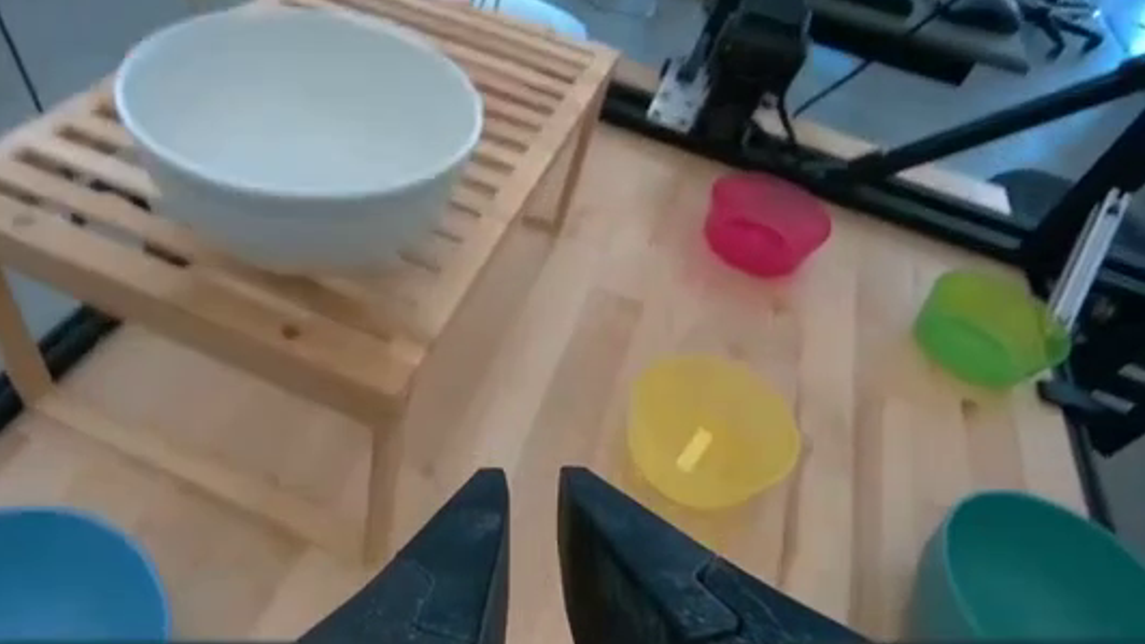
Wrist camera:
Q1. If one sentence says the pink bowl near (767, 227) is not left of centre and another says the pink bowl near (767, 227) is not right of centre, which sentence is correct, the second or the first?
A1. The first.

Q2. If the image is split into two equal columns numbered 0 and 1 from the left, which holds the pink bowl near (767, 227), column 0 or column 1?
A2. Column 1.

